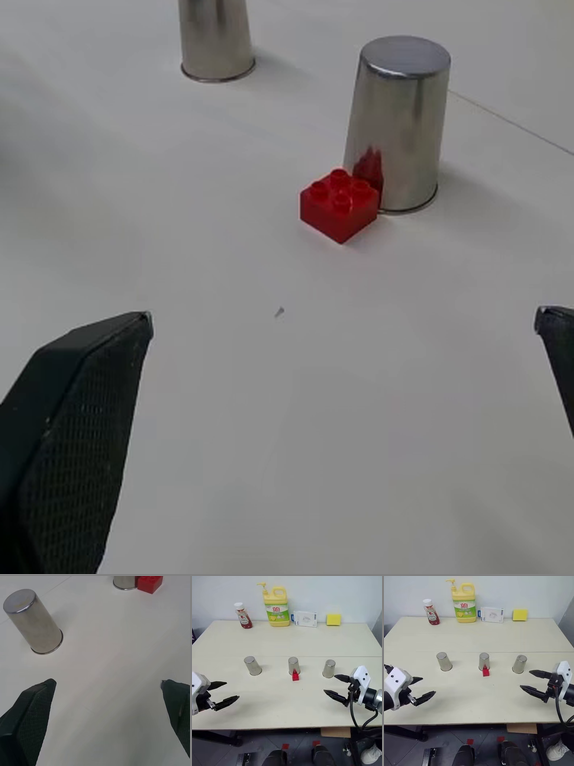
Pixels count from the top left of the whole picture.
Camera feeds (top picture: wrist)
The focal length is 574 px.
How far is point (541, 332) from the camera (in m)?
0.103
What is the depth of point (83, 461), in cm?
7.0
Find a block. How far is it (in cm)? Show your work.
Position in the image: (340, 205)
Edge pixels: (313, 225), (367, 182)
Span in pixels = √((367 − 313)² + (225 − 182)²) = 69 px
Real span ≈ 3.5 cm
Depth = focal length × real span ÷ span in pixels = 574 × 3.5 ÷ 69 = 29.1 cm
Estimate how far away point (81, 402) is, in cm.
7.1
